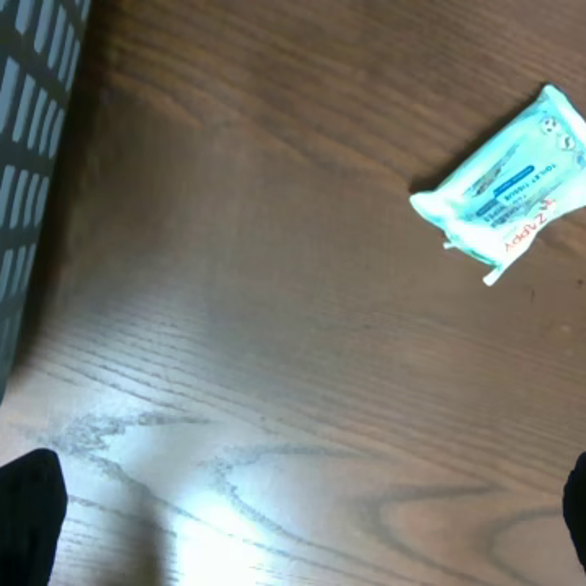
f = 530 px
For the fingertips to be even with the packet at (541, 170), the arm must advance 27.1cm.
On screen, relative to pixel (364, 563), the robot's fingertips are higher.
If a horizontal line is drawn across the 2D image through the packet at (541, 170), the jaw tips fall below it.
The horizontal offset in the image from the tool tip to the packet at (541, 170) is 14.9cm to the right.
